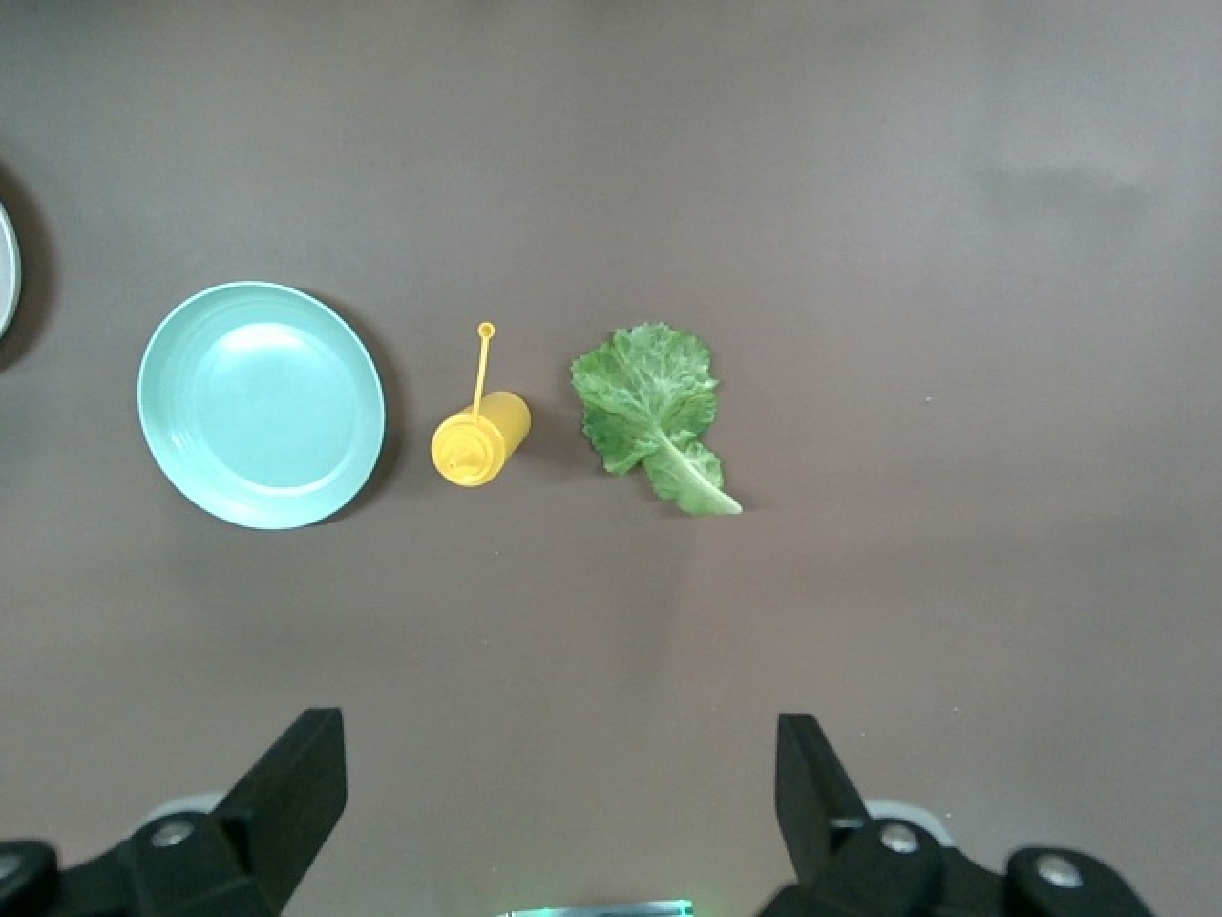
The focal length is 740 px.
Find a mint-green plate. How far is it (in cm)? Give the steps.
Position in the image: (260, 402)
Endpoints: (170, 314), (353, 496)
Size in the image = √((353 - 170)² + (496 - 314)²) = 258 px
Physical size ≈ 20.0 cm
Distance from the camera = focal length × physical size / size in the image = 740 × 20.0 / 258 = 57.4 cm
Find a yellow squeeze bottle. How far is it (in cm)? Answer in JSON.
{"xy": [478, 440], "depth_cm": 46.4}
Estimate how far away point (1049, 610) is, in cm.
64.1
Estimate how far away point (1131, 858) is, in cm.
68.7
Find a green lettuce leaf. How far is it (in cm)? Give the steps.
Position in the image: (646, 390)
Endpoints: (634, 328), (667, 499)
Size in the image = √((667 - 634)² + (499 - 328)²) = 174 px
Physical size ≈ 14.0 cm
Distance from the camera = focal length × physical size / size in the image = 740 × 14.0 / 174 = 59.5 cm
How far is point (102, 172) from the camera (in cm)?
57.8
